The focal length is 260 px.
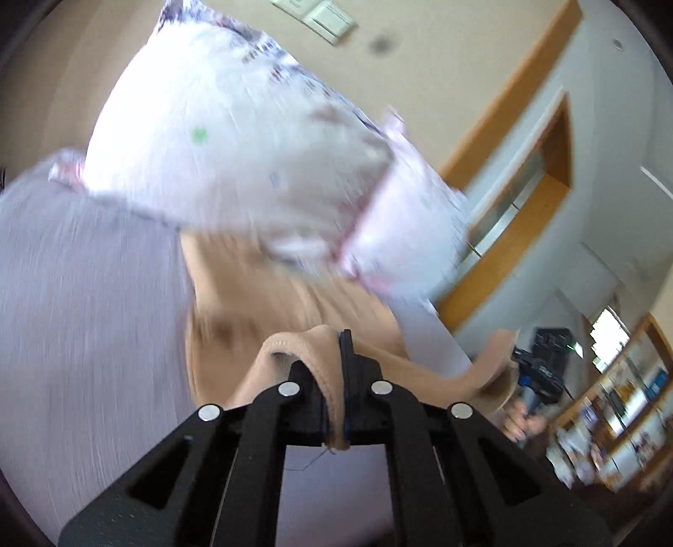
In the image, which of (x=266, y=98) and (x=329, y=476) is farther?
(x=266, y=98)

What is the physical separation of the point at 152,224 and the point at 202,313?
17.9 cm

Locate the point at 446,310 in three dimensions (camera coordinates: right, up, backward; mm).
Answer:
(1010, -303, -2169)

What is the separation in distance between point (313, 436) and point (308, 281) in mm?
420

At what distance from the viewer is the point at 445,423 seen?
6.7cm

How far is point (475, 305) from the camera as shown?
1.945m

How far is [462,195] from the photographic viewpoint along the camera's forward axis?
2.407 feet

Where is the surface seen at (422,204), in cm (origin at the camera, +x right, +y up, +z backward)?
(21.4, 17.6, -58.5)

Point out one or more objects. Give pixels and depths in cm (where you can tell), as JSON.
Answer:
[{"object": "wooden-framed window", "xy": [517, 227]}, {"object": "tan garment", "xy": [261, 294], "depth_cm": 35.6}, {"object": "pale lilac bed sheet", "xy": [84, 294]}]

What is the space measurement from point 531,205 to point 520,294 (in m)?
0.820

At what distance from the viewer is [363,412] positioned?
76 millimetres

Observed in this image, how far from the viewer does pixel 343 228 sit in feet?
1.736

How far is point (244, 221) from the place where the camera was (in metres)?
0.368

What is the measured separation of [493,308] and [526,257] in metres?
0.536

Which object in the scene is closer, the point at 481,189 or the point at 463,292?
the point at 481,189

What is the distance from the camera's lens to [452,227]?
668mm

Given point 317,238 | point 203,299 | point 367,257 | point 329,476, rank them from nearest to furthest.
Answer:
point 329,476, point 203,299, point 317,238, point 367,257

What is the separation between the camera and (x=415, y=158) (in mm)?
556
